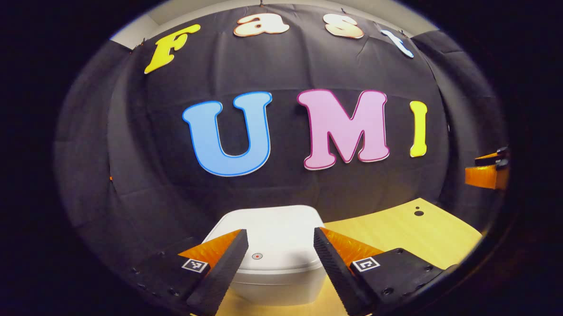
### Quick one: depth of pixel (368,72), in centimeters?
44.0 centimeters

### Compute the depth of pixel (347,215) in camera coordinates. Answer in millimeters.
629 millimeters

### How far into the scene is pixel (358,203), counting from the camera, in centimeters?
60.1 centimeters

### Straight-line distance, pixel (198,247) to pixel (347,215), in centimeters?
70.1 centimeters

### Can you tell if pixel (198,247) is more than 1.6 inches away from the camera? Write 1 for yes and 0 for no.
1

